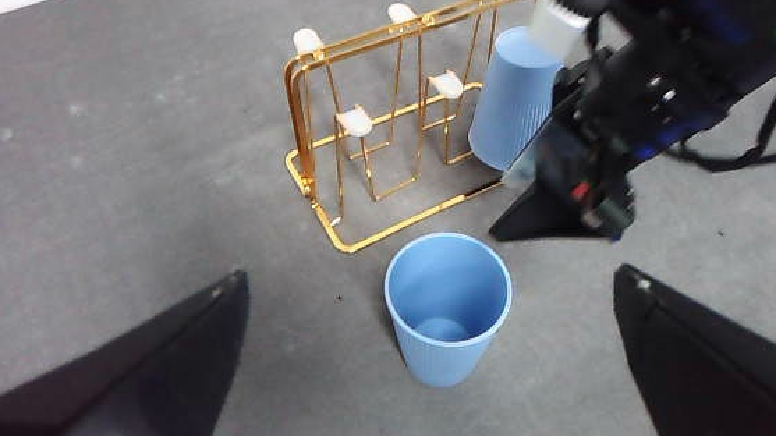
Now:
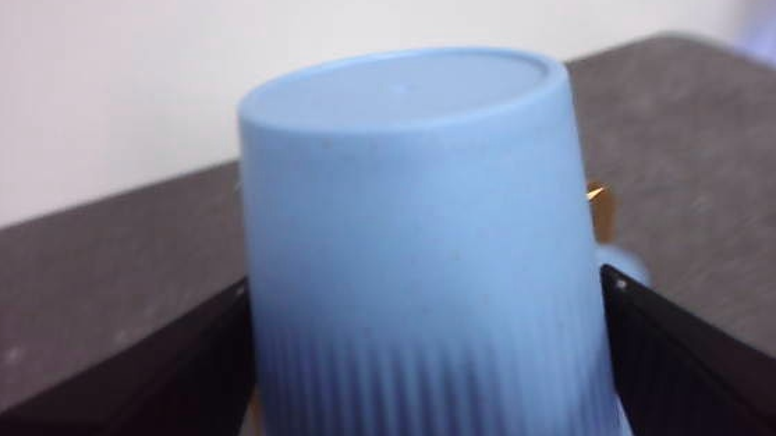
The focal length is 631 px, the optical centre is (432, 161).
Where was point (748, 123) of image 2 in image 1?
out of view
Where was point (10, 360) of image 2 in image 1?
[64, 118]
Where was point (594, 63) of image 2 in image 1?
out of view
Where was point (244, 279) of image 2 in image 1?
on the gripper
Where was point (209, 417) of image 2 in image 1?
on the gripper
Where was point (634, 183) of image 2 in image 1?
out of view
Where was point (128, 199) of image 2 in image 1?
out of view
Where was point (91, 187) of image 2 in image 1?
out of view
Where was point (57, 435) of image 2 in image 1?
on the gripper
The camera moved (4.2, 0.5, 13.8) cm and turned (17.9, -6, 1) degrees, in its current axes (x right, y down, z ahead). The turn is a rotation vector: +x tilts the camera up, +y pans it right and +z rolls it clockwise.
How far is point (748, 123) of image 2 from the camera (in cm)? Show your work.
In image 1: out of view, so can't triangulate
Depth ≈ 80.5 cm
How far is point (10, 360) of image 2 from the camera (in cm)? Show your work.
In image 1: (64, 118)
Lens distortion: small
Without the rotation = (64, 118) rotated by (-17.9, 6, -1) degrees = (140, 321)
Parallax in x = 140 - 10 = 130 px
Pixels from centre = 140 - 432 = -292 px
Depth = (focal length × move right - pixels from centre × move ahead) / parallax = (631 × 4.2 - (-292) × 13.8) / 130 = (2650.2 - (-4029.6)) / 130 = 6679.8 / 130 = 51.4 cm
